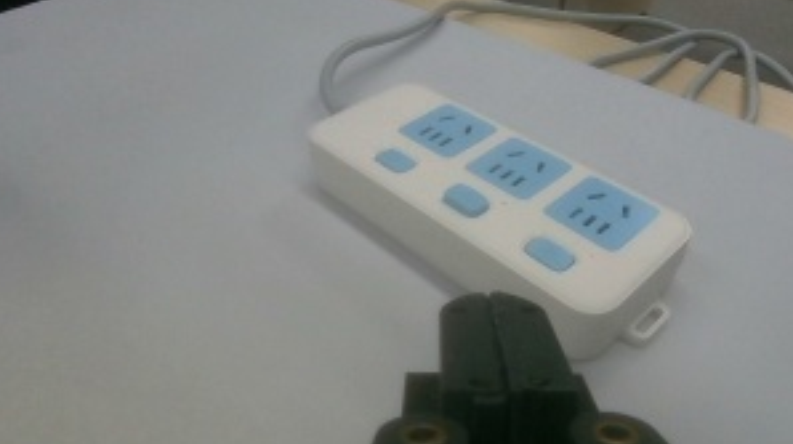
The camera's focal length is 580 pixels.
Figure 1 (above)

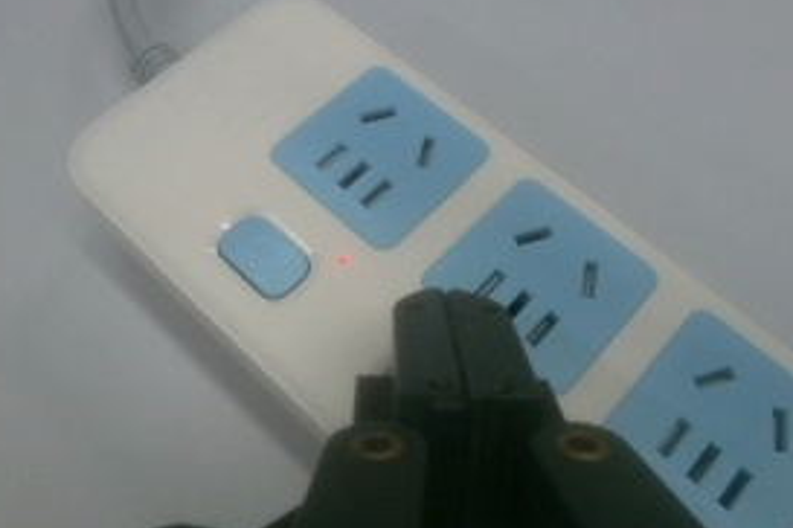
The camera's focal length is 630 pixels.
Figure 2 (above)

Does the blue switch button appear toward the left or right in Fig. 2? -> left
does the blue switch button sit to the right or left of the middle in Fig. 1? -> right
